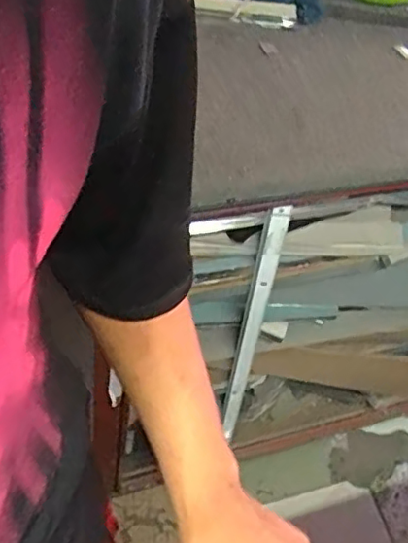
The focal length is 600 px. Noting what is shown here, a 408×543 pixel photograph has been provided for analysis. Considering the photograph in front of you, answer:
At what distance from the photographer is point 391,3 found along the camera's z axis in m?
0.89

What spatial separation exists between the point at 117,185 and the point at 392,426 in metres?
1.50

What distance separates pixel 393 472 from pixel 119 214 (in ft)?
4.53

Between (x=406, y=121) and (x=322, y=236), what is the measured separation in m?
0.20

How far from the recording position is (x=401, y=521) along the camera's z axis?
1473 millimetres

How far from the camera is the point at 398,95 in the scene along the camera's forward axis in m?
0.80

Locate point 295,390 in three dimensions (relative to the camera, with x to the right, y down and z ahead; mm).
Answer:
(217, 279, 1418)

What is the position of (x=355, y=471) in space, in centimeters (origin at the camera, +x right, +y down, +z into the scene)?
(39.5, 51.9, 157.0)

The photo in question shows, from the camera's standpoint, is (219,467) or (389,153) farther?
(389,153)

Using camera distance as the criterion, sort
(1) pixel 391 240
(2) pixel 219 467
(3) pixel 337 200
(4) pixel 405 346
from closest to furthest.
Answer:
1. (2) pixel 219 467
2. (3) pixel 337 200
3. (1) pixel 391 240
4. (4) pixel 405 346

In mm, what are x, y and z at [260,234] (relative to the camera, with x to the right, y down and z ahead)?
(77, -50, 800)

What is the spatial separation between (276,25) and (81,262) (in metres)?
0.57

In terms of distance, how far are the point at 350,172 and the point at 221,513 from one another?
407 millimetres

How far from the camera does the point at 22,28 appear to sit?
208mm

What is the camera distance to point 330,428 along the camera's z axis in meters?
1.58

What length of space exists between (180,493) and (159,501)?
1.05 m

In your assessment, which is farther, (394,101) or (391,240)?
(391,240)

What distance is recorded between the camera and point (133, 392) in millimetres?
480

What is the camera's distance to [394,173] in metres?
0.70

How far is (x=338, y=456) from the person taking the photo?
160.0cm

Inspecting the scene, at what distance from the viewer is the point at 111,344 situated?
0.47m

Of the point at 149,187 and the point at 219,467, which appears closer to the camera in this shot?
the point at 149,187

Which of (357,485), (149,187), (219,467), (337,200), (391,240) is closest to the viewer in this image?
(149,187)
